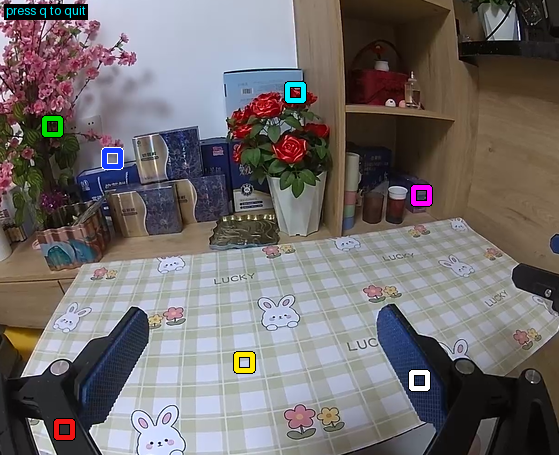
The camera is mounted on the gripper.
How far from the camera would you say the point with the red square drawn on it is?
4.0 cm
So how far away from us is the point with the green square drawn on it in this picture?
70.8 cm
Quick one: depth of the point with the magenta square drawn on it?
95.1 cm
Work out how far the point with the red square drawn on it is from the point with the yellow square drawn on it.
41.5 cm
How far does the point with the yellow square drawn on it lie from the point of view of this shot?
41.9 cm
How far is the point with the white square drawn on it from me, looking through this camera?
7.7 cm
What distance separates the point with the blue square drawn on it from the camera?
94.6 cm
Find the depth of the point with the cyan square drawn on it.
66.6 cm
